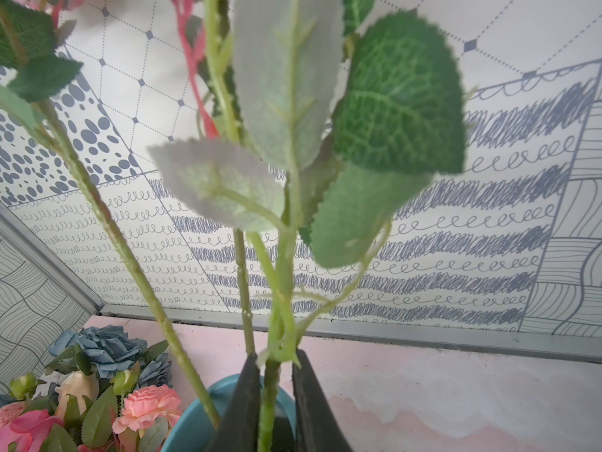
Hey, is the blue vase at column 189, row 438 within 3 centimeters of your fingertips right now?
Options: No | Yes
No
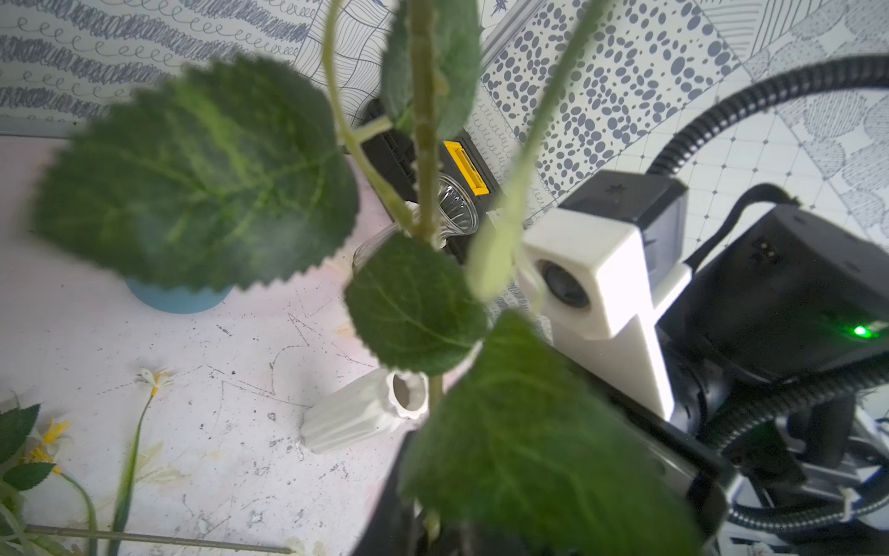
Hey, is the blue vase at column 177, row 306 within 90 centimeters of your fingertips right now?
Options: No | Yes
Yes
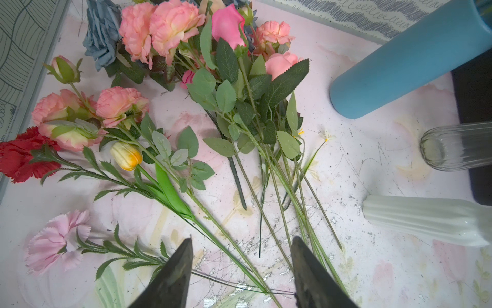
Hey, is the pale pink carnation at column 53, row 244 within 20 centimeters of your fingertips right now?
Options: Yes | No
No
